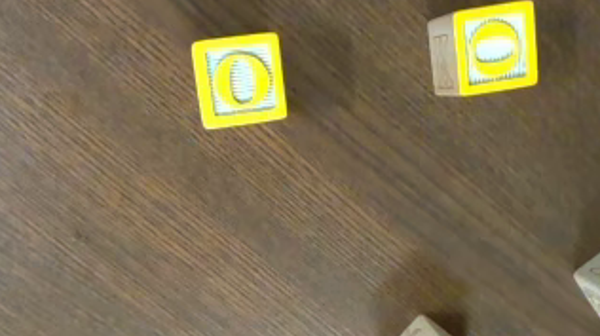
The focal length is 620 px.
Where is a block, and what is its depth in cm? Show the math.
Pixel: (481, 37)
Opposite edges: (431, 58), (536, 42)
Size in pixels = √((536 - 431)² + (58 - 42)²) = 106 px
Real size ≈ 3.9 cm
Distance from the camera = focal length × real size / size in pixels = 620 × 3.9 / 106 = 22.8 cm
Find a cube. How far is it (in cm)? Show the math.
Pixel: (236, 63)
Opposite edges: (234, 36), (245, 125)
Size in pixels = √((245 - 234)² + (125 - 36)²) = 90 px
Real size ≈ 3.0 cm
Distance from the camera = focal length × real size / size in pixels = 620 × 3.0 / 90 = 20.7 cm
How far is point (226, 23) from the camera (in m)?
0.240
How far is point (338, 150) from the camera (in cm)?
25.6
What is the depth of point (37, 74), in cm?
23.7
